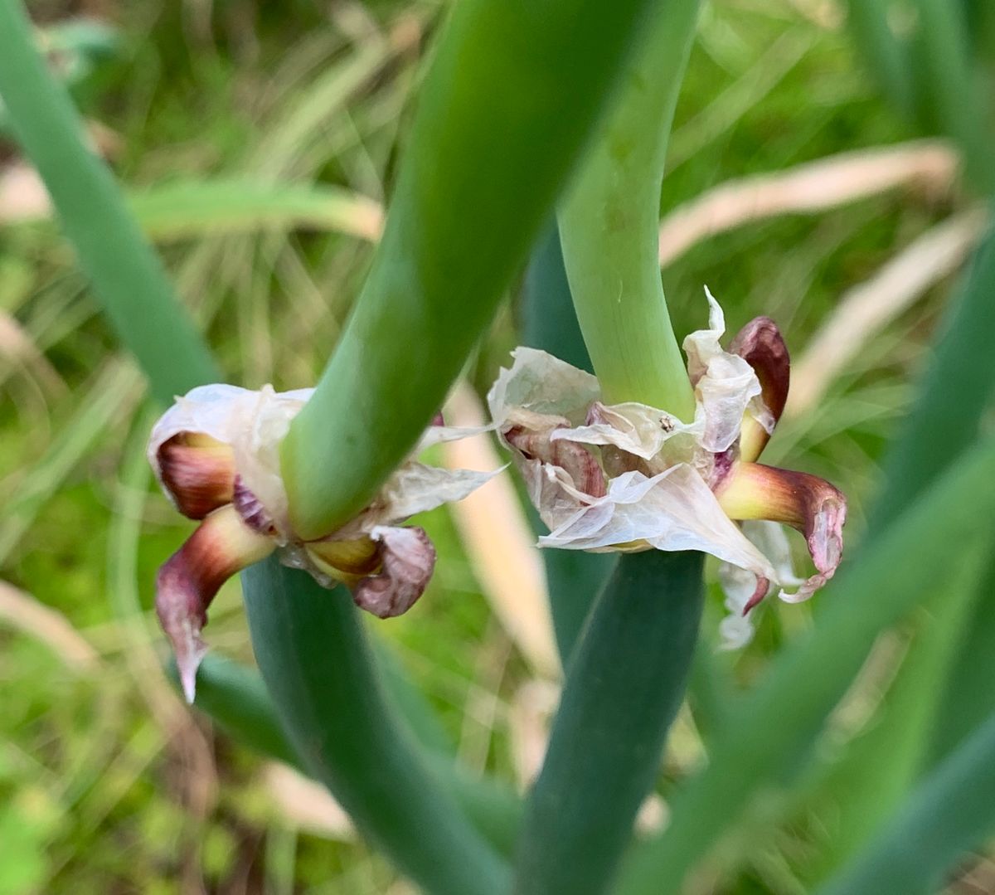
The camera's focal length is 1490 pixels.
1. Which has the larger depth value, the tubular green leaf seen at 568,347 or the translucent papery membrane seen at 262,456?
the tubular green leaf
2. The dark red pointed tip seen at 766,361 or point 487,252, which one's closer?
point 487,252
3. How far off is the dried papery sheath seen at 672,463 from whoever took this picture? Round it.
approx. 19 centimetres
4. Taking 7.9 centimetres as the threshold, is point 178,443 beyond it from the camera?
yes
5. Checking: how far is point 597,514 from my camera right now? Round it.
approx. 18 centimetres
6. how far away is point 305,688 from the camera in this shot
Round it.
approx. 20 centimetres
